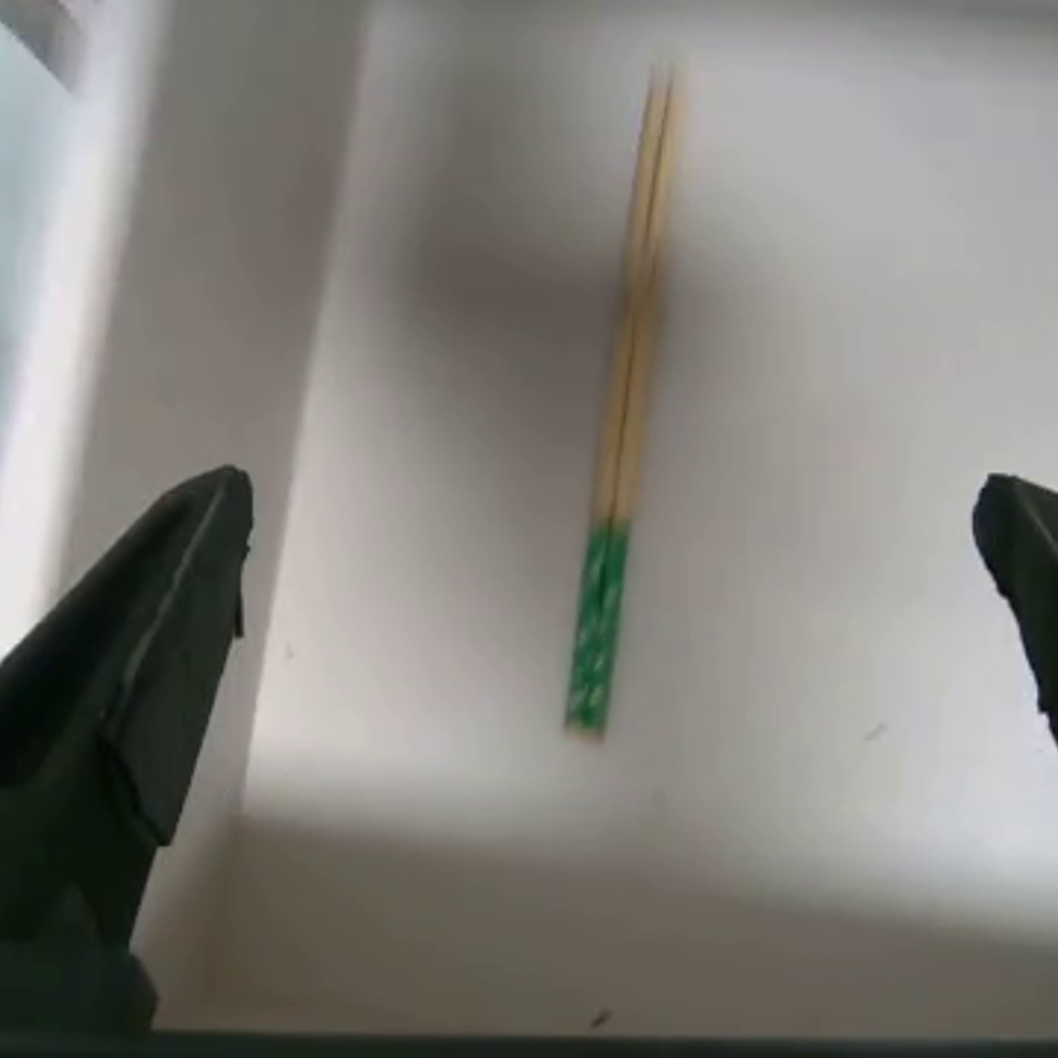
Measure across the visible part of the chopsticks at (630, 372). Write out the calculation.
Actual size ≈ 23.6 cm
Edge pixels: (583, 732), (671, 68)
Size in the image = √((671 − 583)² + (732 − 68)²) = 670 px
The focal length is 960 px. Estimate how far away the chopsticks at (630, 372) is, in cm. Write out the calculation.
Distance = focal length × actual size ÷ size in the image = 960 × 23.6 ÷ 670 = 33.8 cm
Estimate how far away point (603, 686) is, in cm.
32.4
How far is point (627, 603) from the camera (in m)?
0.325
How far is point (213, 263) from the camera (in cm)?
24.2
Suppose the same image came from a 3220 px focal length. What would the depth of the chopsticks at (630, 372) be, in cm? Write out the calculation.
Distance = focal length × actual size ÷ size in the image = 3220 × 23.6 ÷ 670 = 113.4 cm
